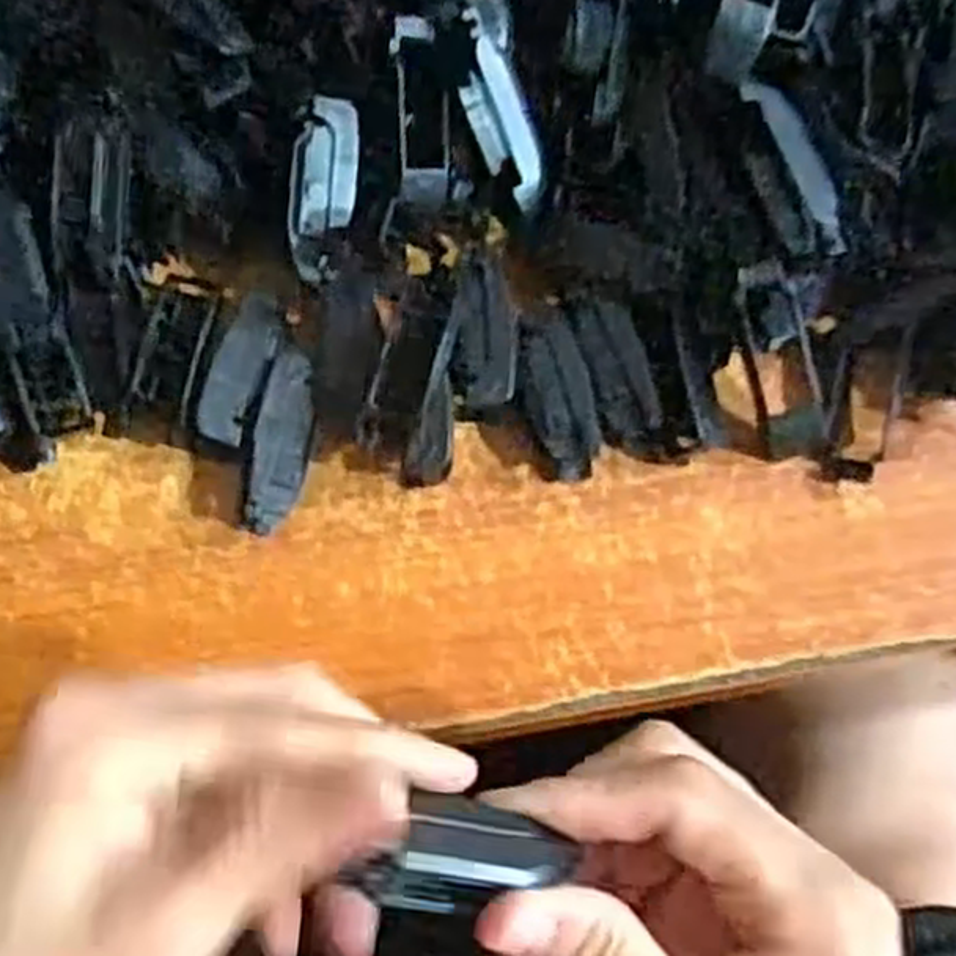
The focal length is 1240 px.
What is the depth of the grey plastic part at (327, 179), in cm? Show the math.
Edge pixels: (327, 97), (316, 285)
Actual size ≈ 5.1 cm
Apparent size = √((327 - 316)² + (285 - 97)²) = 188 px
Depth = focal length · actual size / apparent size = 1240 · 5.1 / 188 = 33.6 cm
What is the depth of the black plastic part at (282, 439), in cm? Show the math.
Edge pixels: (295, 344), (265, 534)
Actual size ≈ 5.3 cm
Apparent size = √((295 - 265)² + (534 - 344)²) = 192 px
Depth = focal length · actual size / apparent size = 1240 · 5.3 / 192 = 34.2 cm
